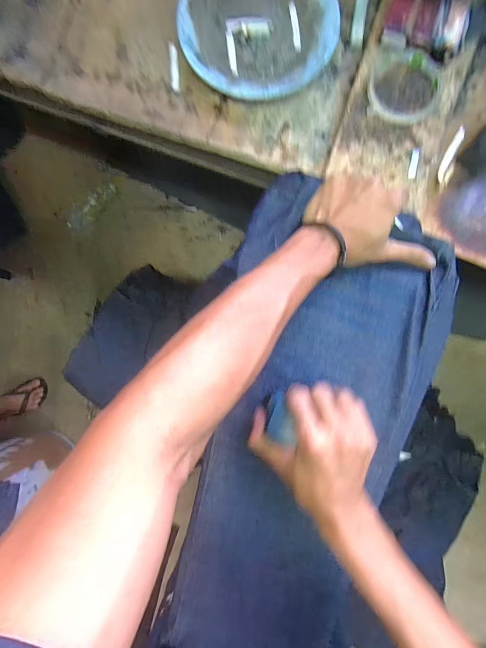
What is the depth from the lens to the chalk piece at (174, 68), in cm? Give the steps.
Edge pixels: (173, 43), (175, 93)
True size across the line of sight ≈ 6.7 cm
Size in pixels = sqrt((175 - 173)^2 + (93 - 43)^2) = 50 px
Focal length ≈ 300 px
Depth = focal length * true size / size in pixels = 300 * 6.7 / 50 = 40.2 cm
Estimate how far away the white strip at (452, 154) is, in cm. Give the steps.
Edge pixels: (462, 125), (438, 183)
True size across the line of sight ≈ 8.0 cm
Size in pixels = sqrt((462 - 438)^2 + (183 - 125)^2) = 63 px
Depth = focal length * true size / size in pixels = 300 * 8.0 / 63 = 38.1 cm
